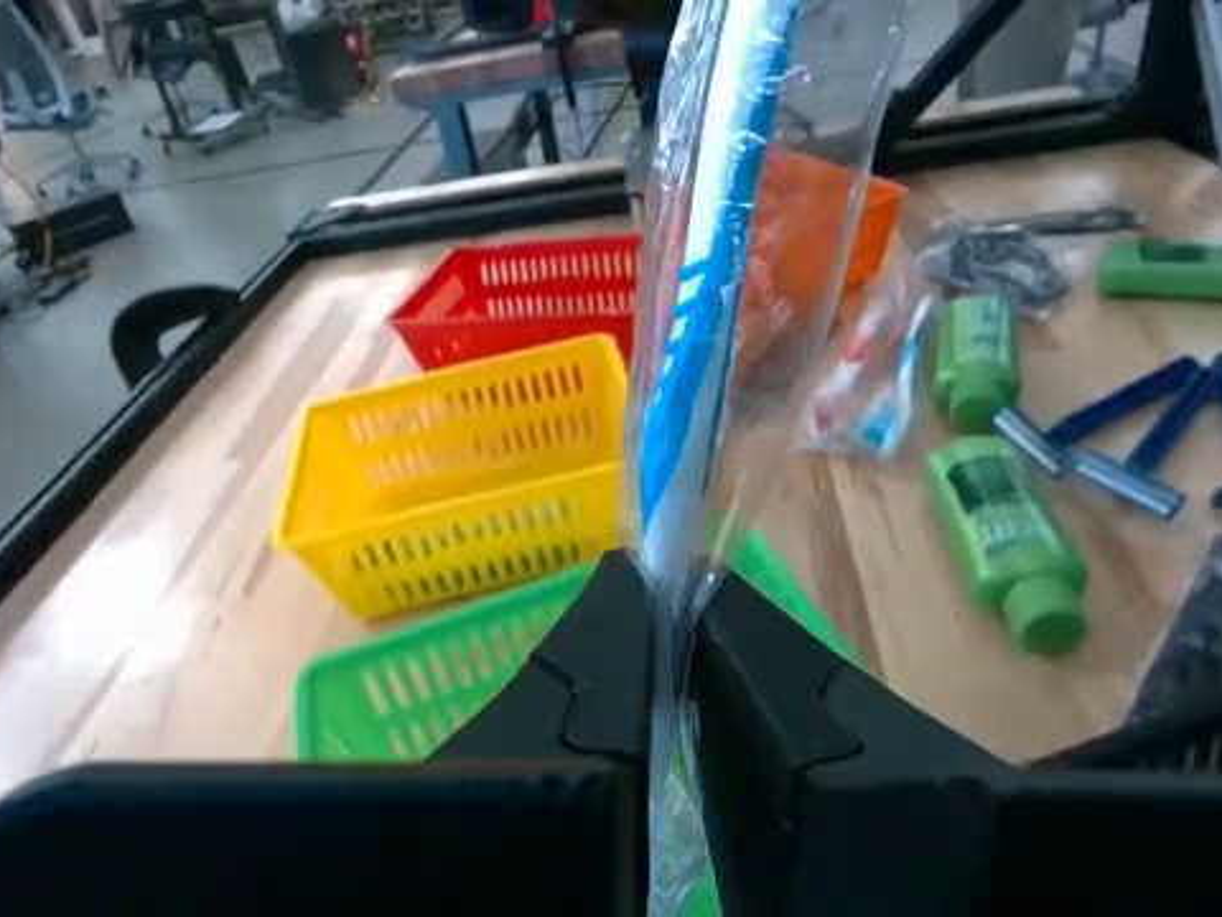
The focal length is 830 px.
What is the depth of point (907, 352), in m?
0.449
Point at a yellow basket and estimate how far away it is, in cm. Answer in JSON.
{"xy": [456, 472], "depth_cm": 43.3}
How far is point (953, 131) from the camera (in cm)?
71.2
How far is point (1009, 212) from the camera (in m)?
0.598
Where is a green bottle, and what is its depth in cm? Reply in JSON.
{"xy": [1022, 564], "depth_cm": 28.9}
